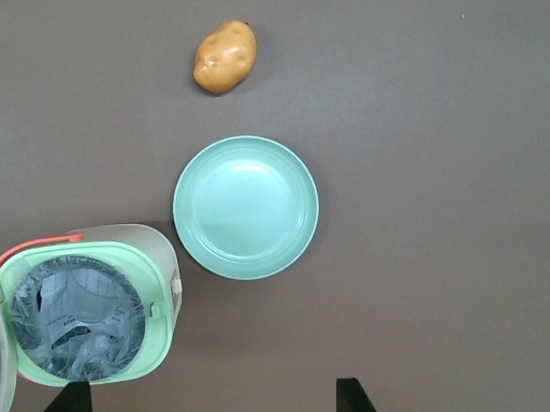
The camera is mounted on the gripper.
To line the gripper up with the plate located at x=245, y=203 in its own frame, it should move 0.4 inches right and 1.6 inches up.
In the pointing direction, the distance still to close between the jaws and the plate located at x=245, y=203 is 17.5 inches.
